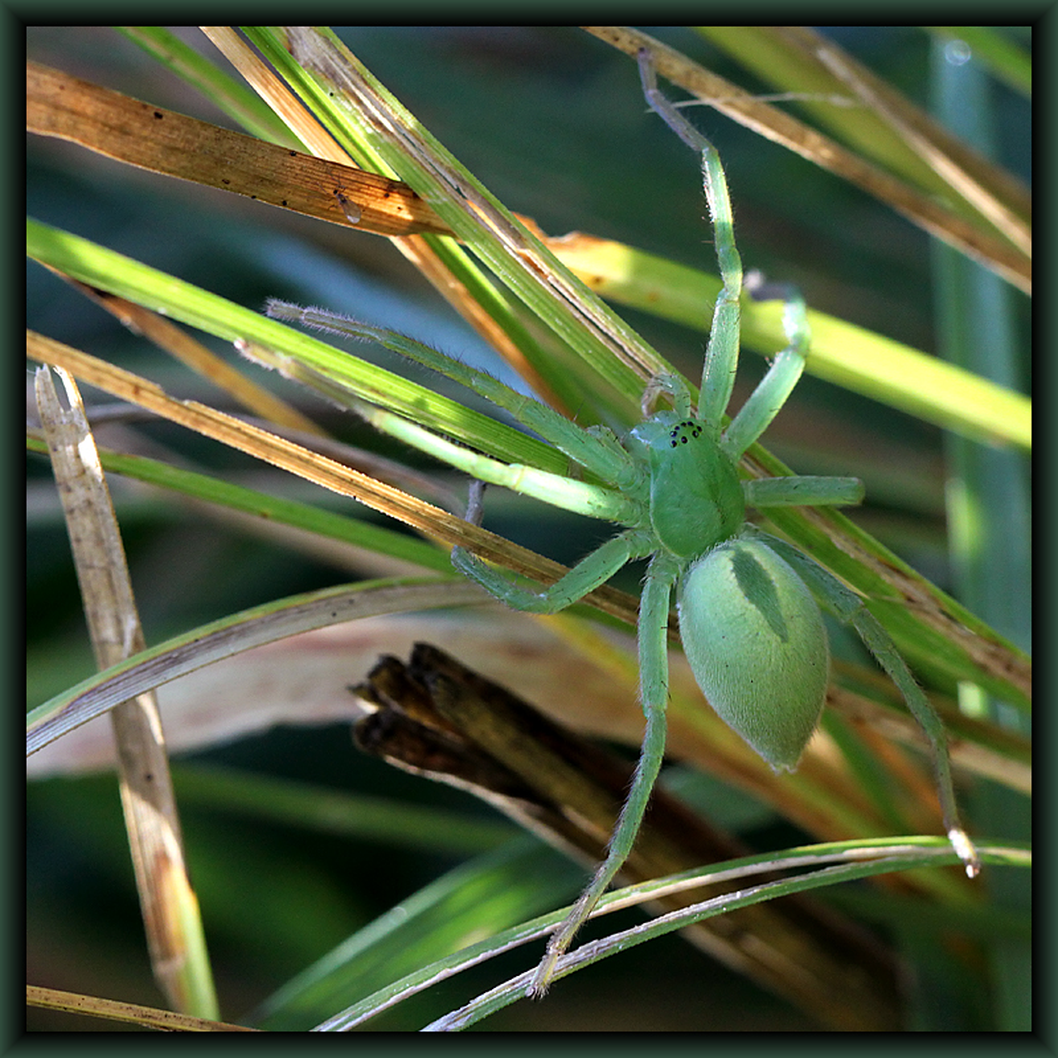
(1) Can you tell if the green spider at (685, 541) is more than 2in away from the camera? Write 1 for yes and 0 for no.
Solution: 1
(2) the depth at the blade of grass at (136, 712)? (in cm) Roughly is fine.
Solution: About 7cm
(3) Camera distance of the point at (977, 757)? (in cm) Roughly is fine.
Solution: About 8cm
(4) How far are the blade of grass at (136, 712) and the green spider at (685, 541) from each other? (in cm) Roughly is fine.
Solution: About 3cm
